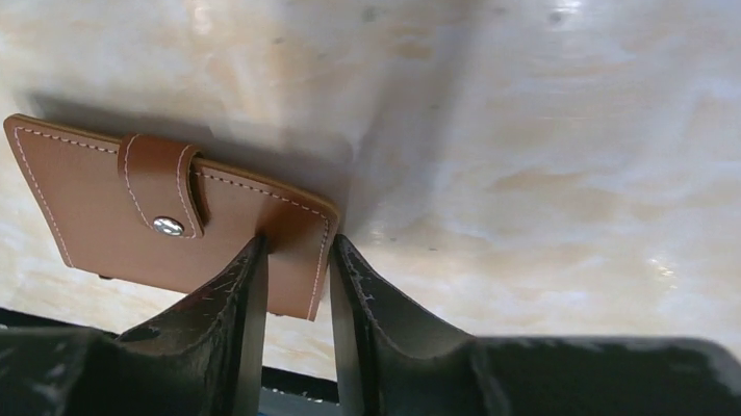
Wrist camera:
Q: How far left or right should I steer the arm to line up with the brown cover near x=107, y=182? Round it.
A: Looks like 6 cm to the left.
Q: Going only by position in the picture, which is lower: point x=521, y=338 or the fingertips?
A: Point x=521, y=338 is lower in the picture.
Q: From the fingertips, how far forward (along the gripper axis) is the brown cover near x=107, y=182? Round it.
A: 1 cm or so.
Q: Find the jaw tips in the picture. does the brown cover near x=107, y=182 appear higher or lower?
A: In the picture, the brown cover near x=107, y=182 appears higher than the jaw tips.
